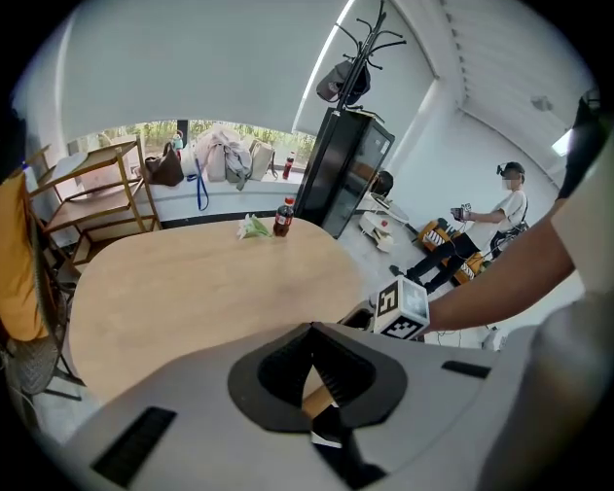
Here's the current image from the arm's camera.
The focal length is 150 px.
[INFO] the tall black cabinet at [349, 172] observed depth: 36.1 inches
[INFO] the surface at [381, 125] observed depth: 28.9 inches
[INFO] the surface at [415, 173] observed depth: 87.0 inches
[INFO] the surface at [187, 146] observed depth: 28.2 inches
[INFO] the surface at [415, 151] observed depth: 68.3 inches
[INFO] the surface at [224, 163] observed depth: 32.0 inches
